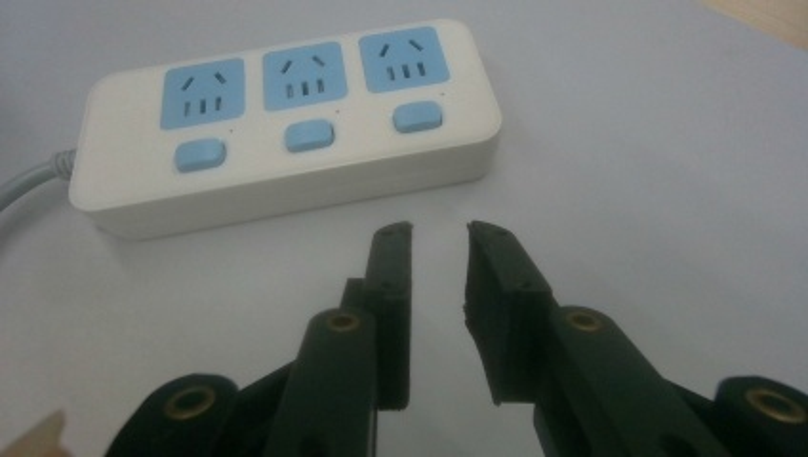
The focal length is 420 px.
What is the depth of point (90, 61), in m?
0.225
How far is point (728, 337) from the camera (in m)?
0.150
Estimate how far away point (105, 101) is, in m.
0.173
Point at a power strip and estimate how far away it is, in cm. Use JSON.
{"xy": [248, 136], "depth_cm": 16.1}
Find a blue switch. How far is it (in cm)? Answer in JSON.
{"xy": [201, 155], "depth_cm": 15.5}
